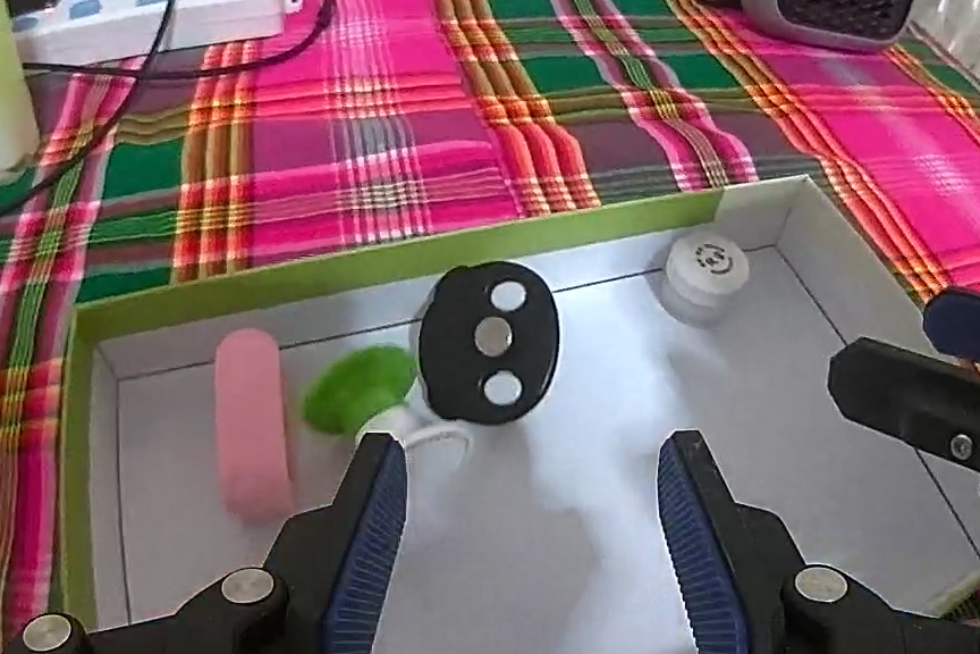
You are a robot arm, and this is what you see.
For the green bottle versus the pink block located at (250,390), the deeper object is the green bottle.
Relative to the camera, the small white cap located at (703,271) sits at a depth of 21.7 cm.
The estimated distance from the small white cap located at (703,271) to the green bottle located at (5,123) is 28.1 cm.
Measured across, the small white cap located at (703,271) comes to 2.5 cm.
